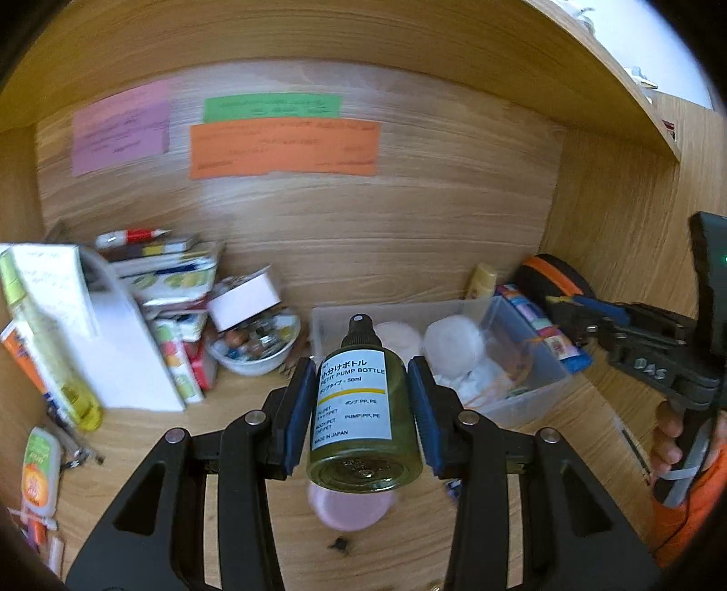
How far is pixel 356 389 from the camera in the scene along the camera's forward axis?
9.2cm

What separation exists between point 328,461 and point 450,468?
0.037 m

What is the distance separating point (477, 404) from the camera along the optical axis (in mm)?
258

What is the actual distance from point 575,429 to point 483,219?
0.319 m

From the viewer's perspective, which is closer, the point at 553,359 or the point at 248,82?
the point at 248,82

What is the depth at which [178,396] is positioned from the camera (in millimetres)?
232

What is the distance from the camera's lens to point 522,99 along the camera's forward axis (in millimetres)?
254

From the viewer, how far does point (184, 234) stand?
0.267 m

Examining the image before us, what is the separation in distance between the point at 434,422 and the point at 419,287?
335mm

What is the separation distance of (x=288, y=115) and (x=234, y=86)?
0.069m

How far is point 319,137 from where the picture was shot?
0.847ft

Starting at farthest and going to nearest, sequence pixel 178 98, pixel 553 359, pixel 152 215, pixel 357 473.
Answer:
pixel 553 359, pixel 152 215, pixel 178 98, pixel 357 473

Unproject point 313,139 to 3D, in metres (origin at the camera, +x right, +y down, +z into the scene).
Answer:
(-0.052, -0.163, 0.258)

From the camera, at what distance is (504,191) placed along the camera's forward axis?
34.9 cm

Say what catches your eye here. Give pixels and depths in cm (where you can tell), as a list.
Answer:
- clear plastic bin (536, 387)
- green pump bottle (361, 408): 8.6 cm

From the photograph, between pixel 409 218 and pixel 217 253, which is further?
pixel 409 218

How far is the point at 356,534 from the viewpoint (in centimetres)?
16.6

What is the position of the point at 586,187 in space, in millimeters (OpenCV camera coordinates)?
(338, -164, 301)
